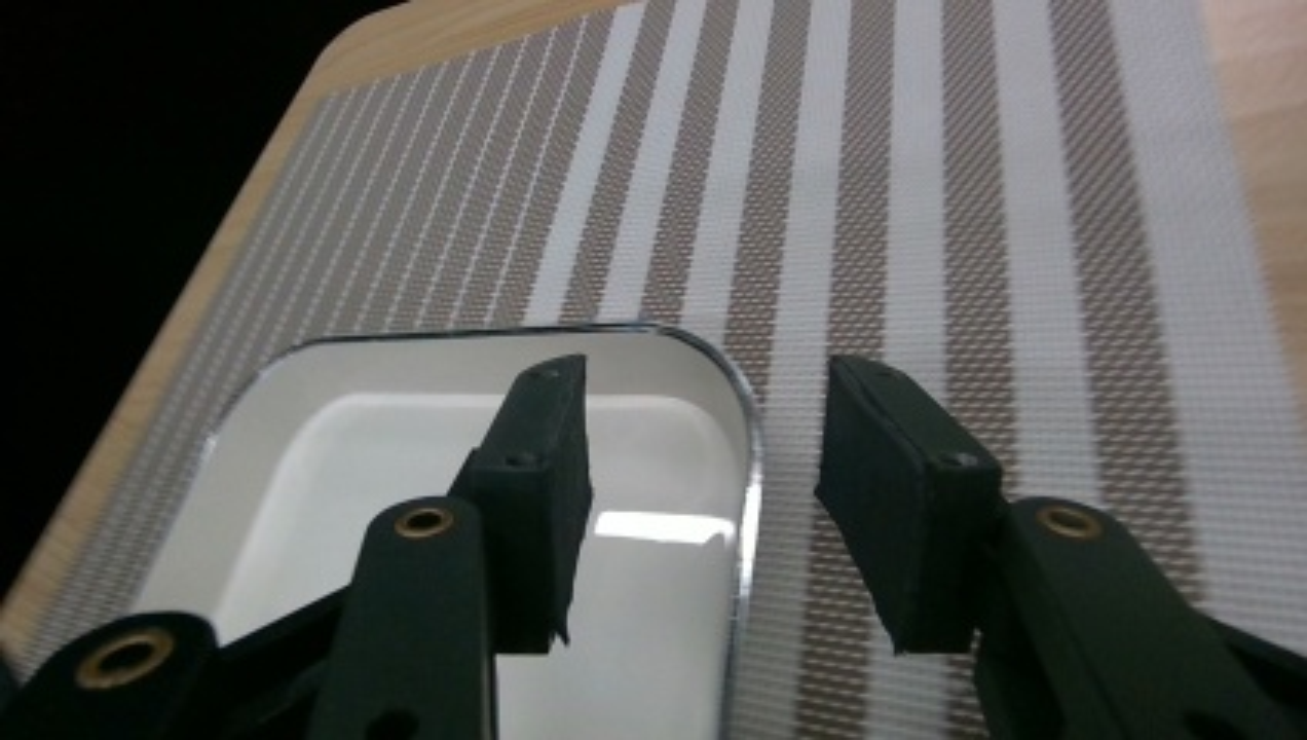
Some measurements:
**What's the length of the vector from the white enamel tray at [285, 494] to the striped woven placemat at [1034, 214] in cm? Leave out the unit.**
19.4

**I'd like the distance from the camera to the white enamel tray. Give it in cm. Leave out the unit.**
18.2

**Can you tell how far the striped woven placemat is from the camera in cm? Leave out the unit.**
13.2

